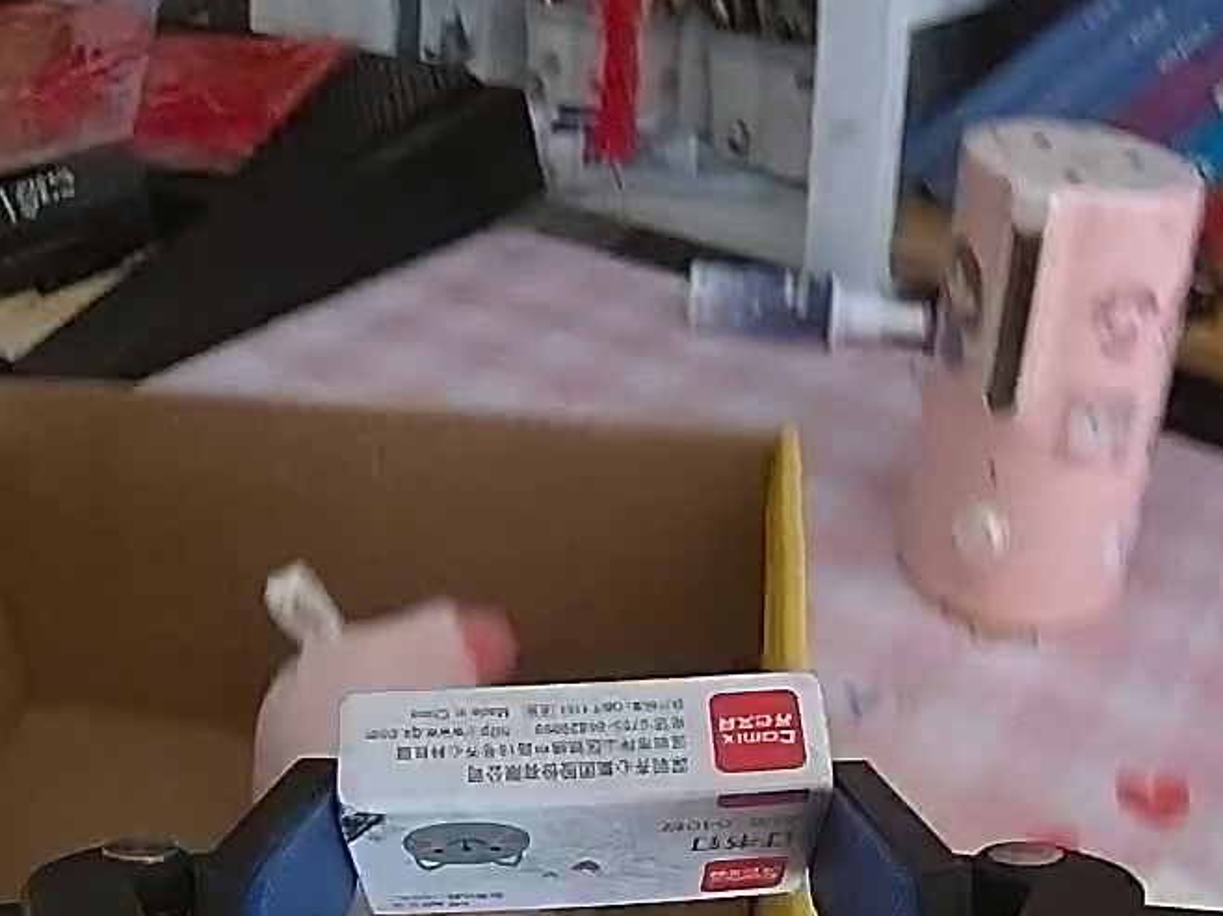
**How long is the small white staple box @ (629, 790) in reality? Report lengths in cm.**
4.7 centimeters

